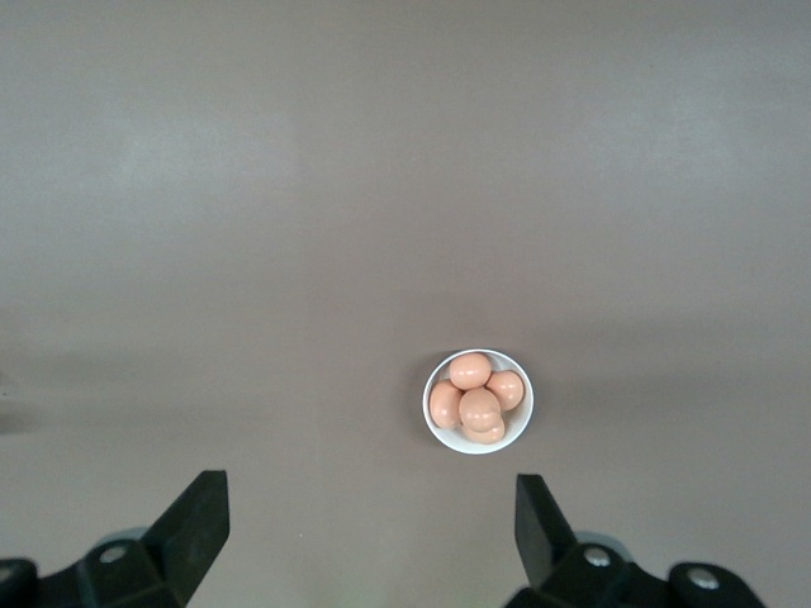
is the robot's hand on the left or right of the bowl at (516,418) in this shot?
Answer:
left
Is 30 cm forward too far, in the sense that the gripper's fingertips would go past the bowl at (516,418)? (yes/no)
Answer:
No.
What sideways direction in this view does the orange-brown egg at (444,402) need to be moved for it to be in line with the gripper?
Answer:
left
